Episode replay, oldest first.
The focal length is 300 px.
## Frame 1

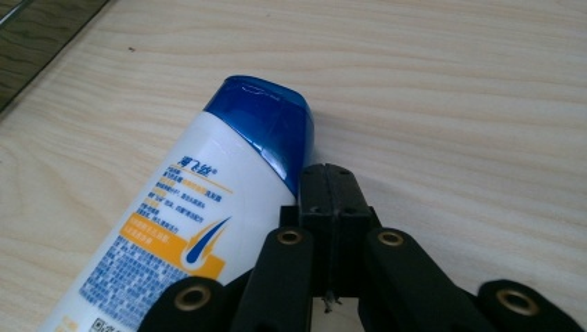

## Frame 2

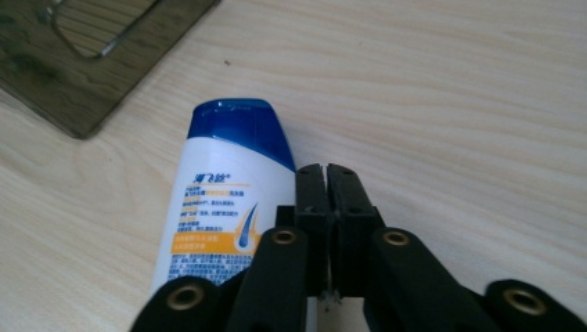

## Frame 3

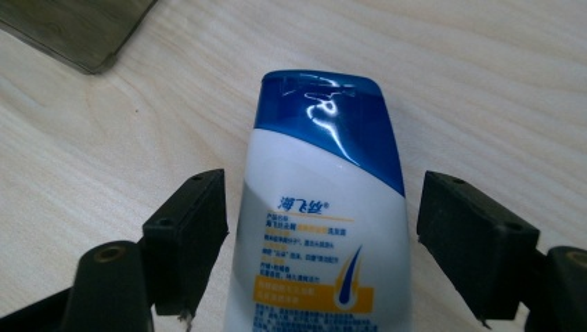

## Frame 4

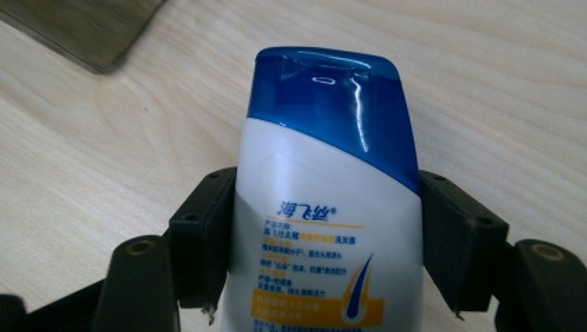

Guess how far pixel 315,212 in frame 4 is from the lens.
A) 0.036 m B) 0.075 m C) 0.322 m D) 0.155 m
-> B
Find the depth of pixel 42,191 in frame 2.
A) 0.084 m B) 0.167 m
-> B
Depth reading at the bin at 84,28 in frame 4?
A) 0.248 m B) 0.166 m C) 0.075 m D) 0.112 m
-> D
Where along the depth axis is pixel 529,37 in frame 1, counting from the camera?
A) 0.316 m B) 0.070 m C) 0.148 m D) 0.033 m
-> C
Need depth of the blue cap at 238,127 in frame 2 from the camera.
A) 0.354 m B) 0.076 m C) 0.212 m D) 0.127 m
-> D
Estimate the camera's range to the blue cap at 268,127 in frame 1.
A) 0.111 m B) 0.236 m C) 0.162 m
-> A
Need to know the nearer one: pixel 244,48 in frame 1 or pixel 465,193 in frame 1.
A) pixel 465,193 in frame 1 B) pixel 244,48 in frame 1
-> A
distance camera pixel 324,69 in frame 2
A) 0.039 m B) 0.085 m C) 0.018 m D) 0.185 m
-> D
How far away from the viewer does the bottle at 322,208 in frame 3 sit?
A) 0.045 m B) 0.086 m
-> B
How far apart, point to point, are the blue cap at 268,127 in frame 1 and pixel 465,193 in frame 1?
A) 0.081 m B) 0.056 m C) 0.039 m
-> A
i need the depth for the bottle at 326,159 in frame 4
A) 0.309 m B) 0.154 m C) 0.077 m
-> C
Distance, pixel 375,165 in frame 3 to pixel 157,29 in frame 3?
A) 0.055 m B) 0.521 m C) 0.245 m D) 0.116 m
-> D
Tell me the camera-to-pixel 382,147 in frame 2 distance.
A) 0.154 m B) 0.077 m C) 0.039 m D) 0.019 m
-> A
